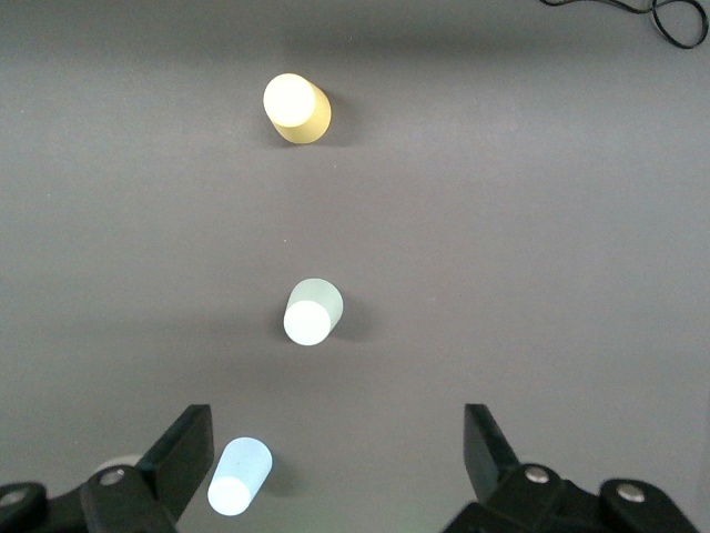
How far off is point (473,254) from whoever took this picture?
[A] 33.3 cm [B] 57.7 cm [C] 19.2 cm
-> [B]
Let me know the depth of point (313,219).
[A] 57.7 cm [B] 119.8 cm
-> [A]
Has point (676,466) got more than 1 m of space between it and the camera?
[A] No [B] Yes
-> [A]
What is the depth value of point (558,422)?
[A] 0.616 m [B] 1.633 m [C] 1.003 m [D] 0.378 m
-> [A]
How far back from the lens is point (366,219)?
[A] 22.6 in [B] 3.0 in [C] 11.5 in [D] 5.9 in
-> [A]
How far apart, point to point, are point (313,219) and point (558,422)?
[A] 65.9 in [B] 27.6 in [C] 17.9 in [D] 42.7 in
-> [C]
